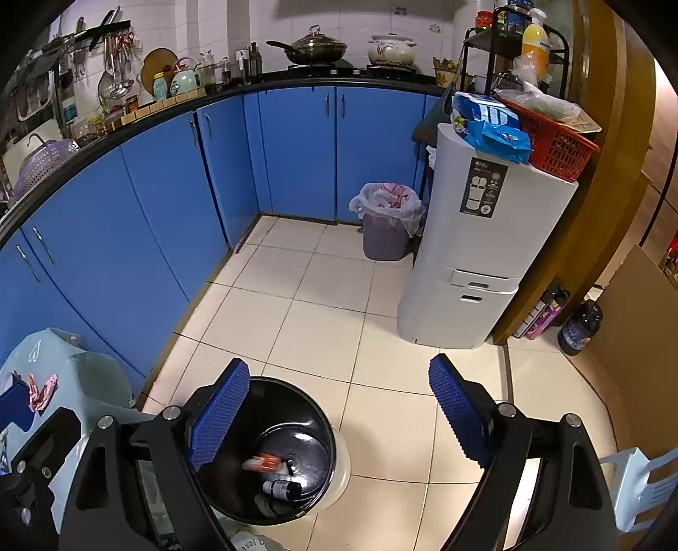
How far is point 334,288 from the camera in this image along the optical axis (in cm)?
109.4

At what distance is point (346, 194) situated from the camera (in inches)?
48.84

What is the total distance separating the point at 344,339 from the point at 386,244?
46.9 cm

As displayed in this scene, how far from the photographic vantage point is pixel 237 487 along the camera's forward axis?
366 millimetres

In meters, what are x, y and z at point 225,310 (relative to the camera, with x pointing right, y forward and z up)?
(-0.466, 1.004, -0.091)

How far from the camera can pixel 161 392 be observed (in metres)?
0.74

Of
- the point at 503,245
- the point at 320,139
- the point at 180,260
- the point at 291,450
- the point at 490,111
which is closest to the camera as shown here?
the point at 490,111

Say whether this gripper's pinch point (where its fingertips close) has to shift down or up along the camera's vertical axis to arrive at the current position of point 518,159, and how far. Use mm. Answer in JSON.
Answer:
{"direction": "up", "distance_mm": 280}

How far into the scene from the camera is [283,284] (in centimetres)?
110.7

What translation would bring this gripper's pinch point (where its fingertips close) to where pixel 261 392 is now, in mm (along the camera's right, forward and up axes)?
(-127, 262, -133)

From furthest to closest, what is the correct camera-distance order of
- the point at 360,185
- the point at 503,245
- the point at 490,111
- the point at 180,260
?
the point at 360,185 → the point at 180,260 → the point at 503,245 → the point at 490,111

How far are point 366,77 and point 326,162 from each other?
17.99 inches

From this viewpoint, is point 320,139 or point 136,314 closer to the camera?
point 136,314

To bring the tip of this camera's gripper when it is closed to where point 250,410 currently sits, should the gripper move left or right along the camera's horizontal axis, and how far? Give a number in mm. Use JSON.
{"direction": "left", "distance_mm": 165}

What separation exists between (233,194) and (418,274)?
914 mm

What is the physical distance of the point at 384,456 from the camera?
645 mm

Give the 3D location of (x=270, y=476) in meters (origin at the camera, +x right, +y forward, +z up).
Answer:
(-0.142, 0.425, -0.390)

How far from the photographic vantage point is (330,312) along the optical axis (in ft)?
3.32

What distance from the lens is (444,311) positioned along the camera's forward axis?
767 millimetres

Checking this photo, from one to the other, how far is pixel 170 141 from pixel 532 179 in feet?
3.39

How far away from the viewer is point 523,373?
762 millimetres

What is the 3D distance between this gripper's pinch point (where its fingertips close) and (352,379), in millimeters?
742

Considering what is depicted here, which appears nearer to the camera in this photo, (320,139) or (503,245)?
(503,245)

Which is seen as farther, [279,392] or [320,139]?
[320,139]

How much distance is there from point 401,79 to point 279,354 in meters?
1.34

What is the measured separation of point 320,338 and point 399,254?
55.0 centimetres

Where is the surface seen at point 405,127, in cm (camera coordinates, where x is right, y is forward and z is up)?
(28.5, 93.1, 68.4)
